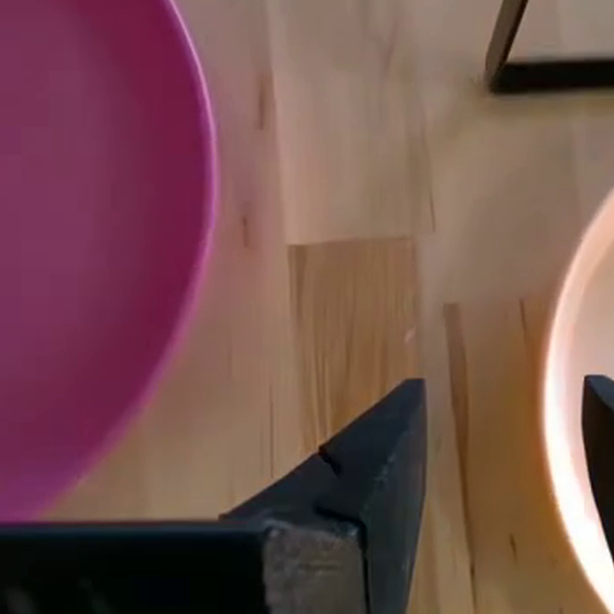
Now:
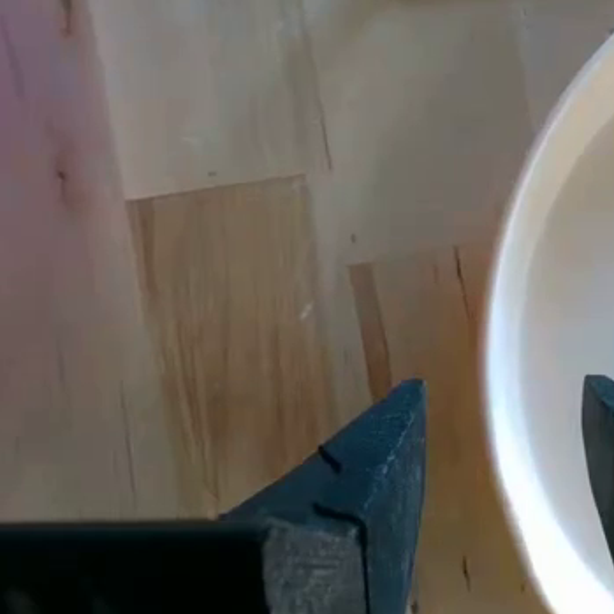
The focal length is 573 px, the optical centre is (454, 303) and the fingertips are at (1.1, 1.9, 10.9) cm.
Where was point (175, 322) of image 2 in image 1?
[313, 339]
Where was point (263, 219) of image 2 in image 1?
[383, 265]
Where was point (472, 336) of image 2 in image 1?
[533, 366]
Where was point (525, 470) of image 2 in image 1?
[568, 474]
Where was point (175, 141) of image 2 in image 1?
[325, 204]
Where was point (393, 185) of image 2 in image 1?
[478, 247]
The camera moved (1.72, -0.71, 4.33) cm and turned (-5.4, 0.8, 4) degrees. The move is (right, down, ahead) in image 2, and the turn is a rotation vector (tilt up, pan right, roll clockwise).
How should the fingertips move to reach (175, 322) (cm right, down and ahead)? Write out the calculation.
In image 1: (313, 339)
Lens distortion: small
Corrected for the turn = (313, 339) rotated by (5.4, -0.8, -4) degrees = (306, 295)
Shift in x = 306 - 175 = 131 px
Pixels from centre = 306 - 454 = -148 px
Depth = (focal length × move right - pixels from centre × move ahead) / shift = (573 × 1.72 - (-148) × 4.33) / 131 = (985.56 - (-640.84)) / 131 = 1626.4 / 131 = 12.4 cm
Right of the camera = (x - centre x) × depth / focal length = (175 - 454) × 12.4 / 573 = -6.0 cm
Down from the camera = (y - centre y) × depth / focal length = (322 - 303) × 12.4 / 573 = 0.4 cm
Offset = (right, down, depth) - fingertips = (-6.0, 0.4, 12.4) - (1.1, 1.9, 10.9) = (-7.1, -1.5, 1.5) cm
If I closed now, would that point be between the fingertips? no
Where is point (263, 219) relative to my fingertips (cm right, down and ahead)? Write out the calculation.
In image 1: (383, 265)
Lens distortion: small
Corrected for the turn = (383, 265) rotated by (5.4, -0.8, -4) degrees = (370, 216)
Shift in x = 370 - 263 = 107 px
Pixels from centre = 370 - 454 = -84 px
Depth = (focal length × move right - pixels from centre × move ahead) / shift = (573 × 1.72 - (-84) × 4.33) / 107 = (985.56 - (-363.72)) / 107 = 1349.28 / 107 = 12.6 cm
Right of the camera = (x - centre x) × depth / focal length = (263 - 454) × 12.6 / 573 = -4.2 cm
Down from the camera = (y - centre y) × depth / focal length = (219 - 303) × 12.6 / 573 = -1.8 cm
Offset = (right, down, depth) - fingertips = (-4.2, -1.8, 12.6) - (1.1, 1.9, 10.9) = (-5.3, -3.7, 1.7) cm
If I closed now, would that point be between the fingertips? no
